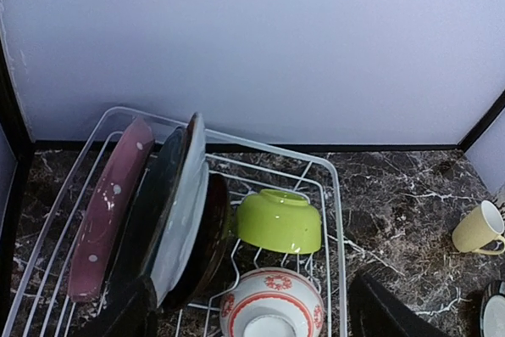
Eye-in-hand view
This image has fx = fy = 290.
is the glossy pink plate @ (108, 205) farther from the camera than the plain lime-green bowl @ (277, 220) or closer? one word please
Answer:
Closer.
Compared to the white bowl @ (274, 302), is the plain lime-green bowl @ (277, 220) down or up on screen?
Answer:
Up.
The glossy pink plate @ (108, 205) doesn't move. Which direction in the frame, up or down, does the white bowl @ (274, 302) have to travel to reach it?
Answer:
Up.
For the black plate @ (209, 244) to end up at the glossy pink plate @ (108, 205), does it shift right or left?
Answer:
Left.
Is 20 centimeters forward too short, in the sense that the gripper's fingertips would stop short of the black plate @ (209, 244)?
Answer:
No.
